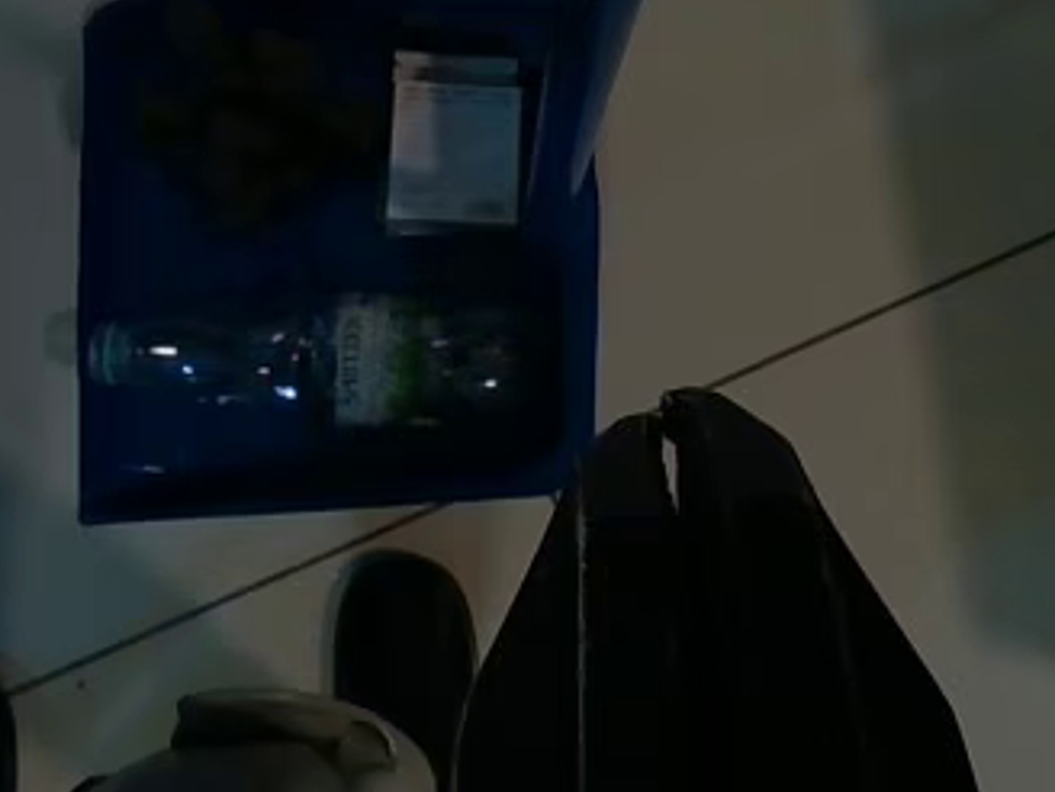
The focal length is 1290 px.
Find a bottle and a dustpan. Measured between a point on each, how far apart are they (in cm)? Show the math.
Bottle: at (374, 362), depth ~ 61.4 cm
Dustpan: at (281, 56), depth ~ 60.3 cm
Gap in the image plane ~ 15.0 cm
Depth gap = 61.4 - 60.3 = 1.1 cm
Total distance = sqrt(gap in the image plane**2 + depth gap**2) = sqrt(15.0**2 + 1.1**2) = 15.0 cm
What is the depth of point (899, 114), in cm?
70.6
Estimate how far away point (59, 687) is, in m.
0.65
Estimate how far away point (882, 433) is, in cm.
68.3
